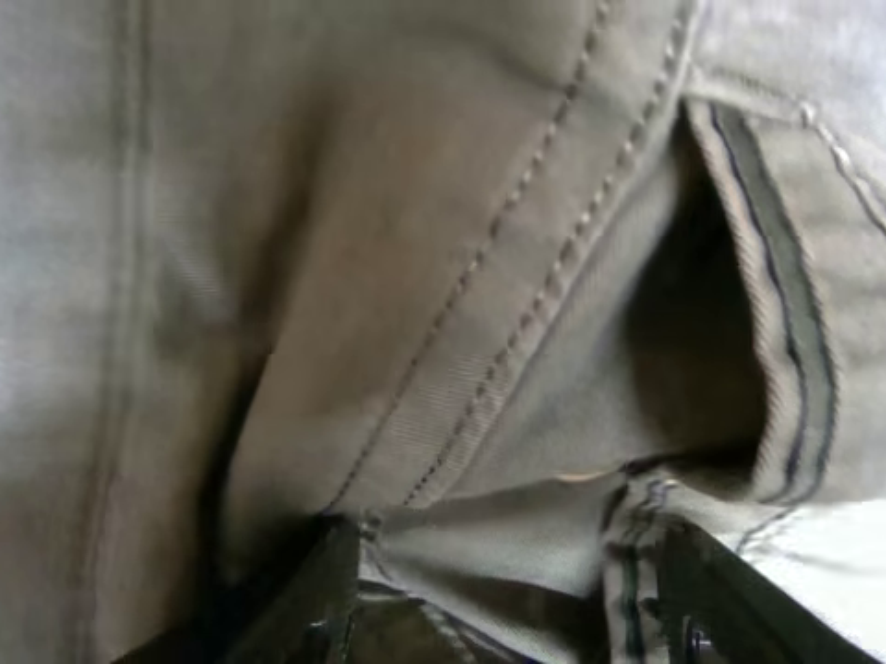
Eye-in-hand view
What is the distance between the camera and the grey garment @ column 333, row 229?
86 mm
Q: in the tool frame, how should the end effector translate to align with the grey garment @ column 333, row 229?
left: 24 mm; up: 48 mm
